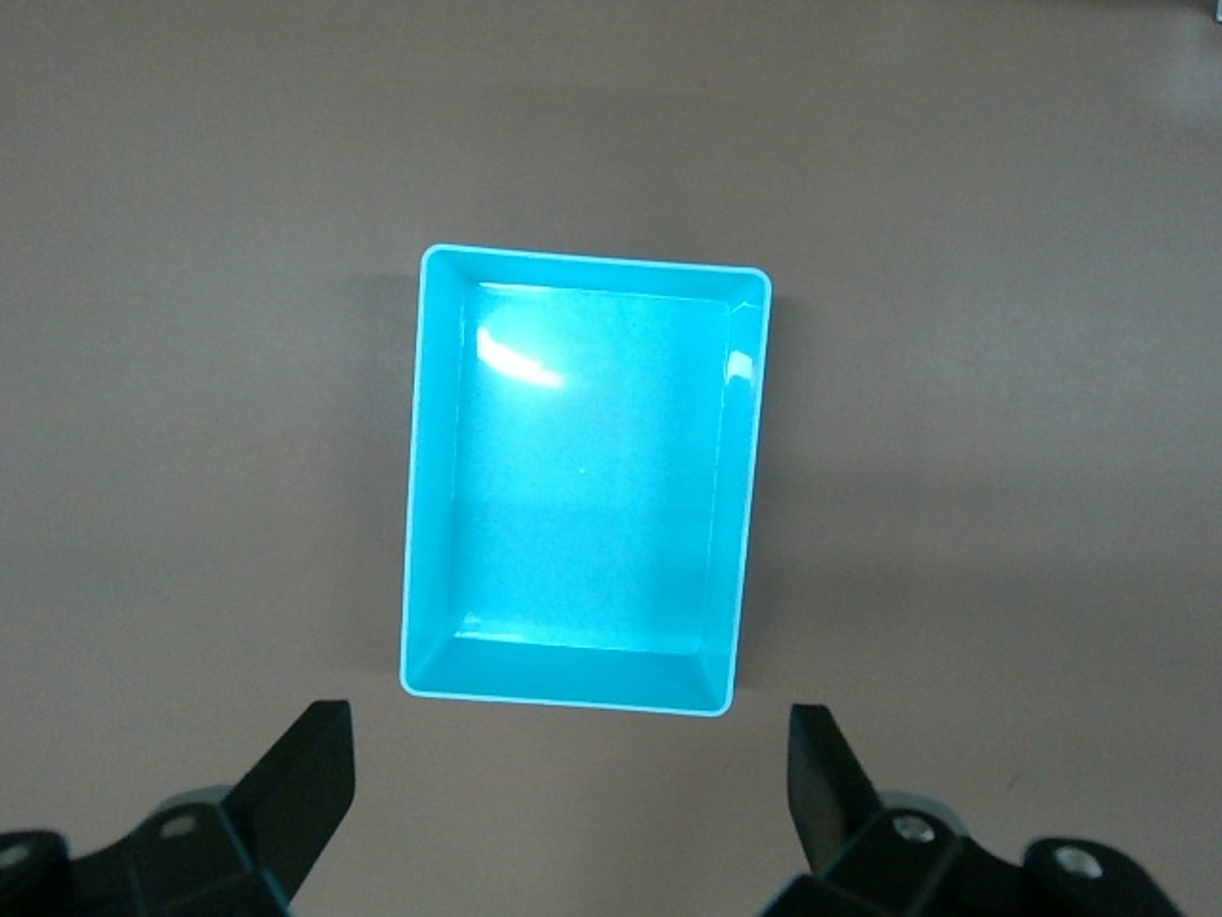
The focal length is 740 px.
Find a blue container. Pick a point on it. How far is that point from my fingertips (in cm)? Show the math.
Where the fingertips would meet: at (570, 746), depth ≈ 16.4 cm
Blue container: at (585, 476), depth ≈ 62.0 cm
Ahead = object depth − fingertip depth = 62.0 − 16.4 = 45.6 cm
Right of the fingertips ≈ -1.6 cm
Down from the fingertips ≈ -5.4 cm
Distance = √(ahead² + right² + down²) = √(45.6² + (-1.6)² + (-5.4)²) = 45.9 cm
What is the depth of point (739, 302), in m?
0.579
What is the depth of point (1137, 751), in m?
0.643
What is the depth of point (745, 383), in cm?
55.8
